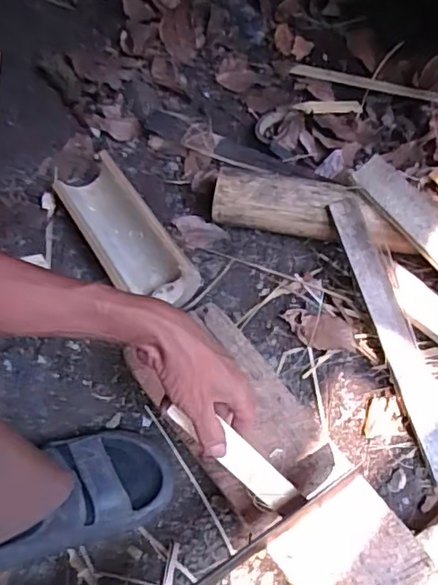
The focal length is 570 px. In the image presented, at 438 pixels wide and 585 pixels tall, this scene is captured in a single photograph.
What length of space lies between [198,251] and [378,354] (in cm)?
26.4

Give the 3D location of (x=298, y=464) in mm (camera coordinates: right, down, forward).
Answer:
(82, 178, 569)

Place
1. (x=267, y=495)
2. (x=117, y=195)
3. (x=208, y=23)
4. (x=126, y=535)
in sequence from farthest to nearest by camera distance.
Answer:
(x=208, y=23)
(x=117, y=195)
(x=126, y=535)
(x=267, y=495)

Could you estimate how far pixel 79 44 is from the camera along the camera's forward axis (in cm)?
96.4

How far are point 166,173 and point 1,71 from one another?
0.310 meters

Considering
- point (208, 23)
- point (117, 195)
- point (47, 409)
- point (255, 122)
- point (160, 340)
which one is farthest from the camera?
point (208, 23)

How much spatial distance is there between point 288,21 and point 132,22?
25.7 centimetres

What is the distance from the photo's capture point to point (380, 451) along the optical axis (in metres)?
0.601

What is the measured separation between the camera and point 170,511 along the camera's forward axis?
0.597 metres

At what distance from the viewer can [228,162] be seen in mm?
817

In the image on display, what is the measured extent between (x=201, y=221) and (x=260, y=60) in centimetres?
34.0

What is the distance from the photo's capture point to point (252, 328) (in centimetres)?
68.8

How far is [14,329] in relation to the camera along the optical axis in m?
0.428

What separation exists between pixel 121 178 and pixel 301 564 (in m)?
0.522

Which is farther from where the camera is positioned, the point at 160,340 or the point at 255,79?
the point at 255,79

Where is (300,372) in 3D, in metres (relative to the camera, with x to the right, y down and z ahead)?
(0.096, 0.094, 0.651)

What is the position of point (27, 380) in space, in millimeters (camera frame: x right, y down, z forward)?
(-215, 103, 679)

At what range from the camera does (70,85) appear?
912mm

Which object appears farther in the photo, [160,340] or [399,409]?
[399,409]

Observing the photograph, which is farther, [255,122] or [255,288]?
[255,122]

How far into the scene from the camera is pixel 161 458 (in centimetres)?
60.5

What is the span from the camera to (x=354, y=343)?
2.170ft

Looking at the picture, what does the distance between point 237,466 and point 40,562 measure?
0.816 ft
